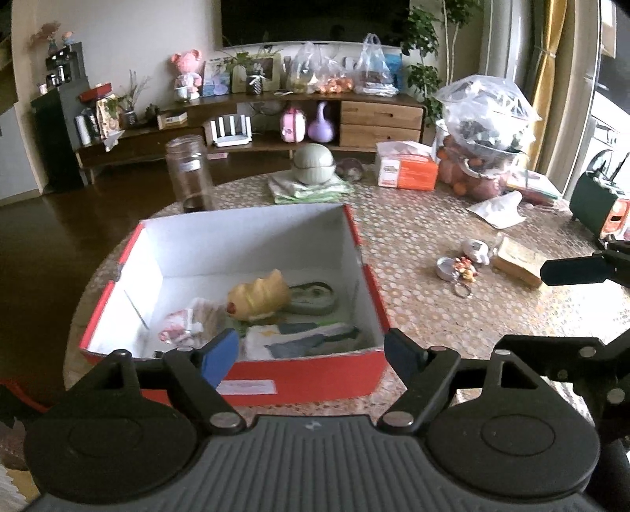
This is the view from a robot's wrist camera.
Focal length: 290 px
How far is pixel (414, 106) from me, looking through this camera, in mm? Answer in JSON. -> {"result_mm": 1492}
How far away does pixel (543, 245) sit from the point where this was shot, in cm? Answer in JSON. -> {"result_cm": 48.4}
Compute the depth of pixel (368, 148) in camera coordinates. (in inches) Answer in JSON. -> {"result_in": 66.3}
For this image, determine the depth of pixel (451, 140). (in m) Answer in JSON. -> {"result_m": 0.569}
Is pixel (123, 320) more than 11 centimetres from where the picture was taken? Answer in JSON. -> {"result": true}
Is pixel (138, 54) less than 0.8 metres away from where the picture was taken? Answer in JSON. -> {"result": false}
